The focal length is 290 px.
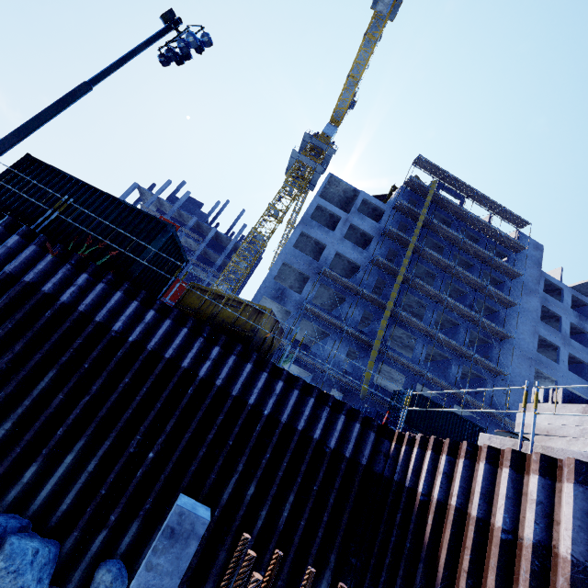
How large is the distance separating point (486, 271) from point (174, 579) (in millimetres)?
38192

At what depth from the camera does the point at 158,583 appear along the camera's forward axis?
4.37 m

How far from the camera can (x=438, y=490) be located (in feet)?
20.1

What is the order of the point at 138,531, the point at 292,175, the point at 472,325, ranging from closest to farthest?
1. the point at 138,531
2. the point at 472,325
3. the point at 292,175

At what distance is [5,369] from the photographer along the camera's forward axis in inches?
267

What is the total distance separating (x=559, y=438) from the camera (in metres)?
7.55

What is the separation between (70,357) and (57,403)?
3.44ft

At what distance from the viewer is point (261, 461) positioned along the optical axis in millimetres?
7414

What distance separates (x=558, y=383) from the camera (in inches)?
1206

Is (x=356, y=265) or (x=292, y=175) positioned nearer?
(x=356, y=265)

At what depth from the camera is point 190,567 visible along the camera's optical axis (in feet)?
21.0

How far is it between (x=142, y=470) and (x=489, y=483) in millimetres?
7163

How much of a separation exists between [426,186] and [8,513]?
38.0m

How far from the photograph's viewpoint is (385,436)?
842cm

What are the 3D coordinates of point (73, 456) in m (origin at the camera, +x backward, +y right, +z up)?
(-6.52, -4.90, -3.60)

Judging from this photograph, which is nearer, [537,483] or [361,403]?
[537,483]

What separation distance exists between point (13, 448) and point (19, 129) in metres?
9.64

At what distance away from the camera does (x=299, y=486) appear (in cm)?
745

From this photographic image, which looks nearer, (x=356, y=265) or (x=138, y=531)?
(x=138, y=531)

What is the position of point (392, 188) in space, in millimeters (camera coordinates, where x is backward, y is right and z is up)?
(-35500, 11926, 12702)

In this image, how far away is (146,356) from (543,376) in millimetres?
40308

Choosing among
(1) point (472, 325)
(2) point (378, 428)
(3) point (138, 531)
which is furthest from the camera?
(1) point (472, 325)

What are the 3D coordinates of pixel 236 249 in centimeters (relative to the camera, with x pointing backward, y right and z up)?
(-5603, -1094, 849)
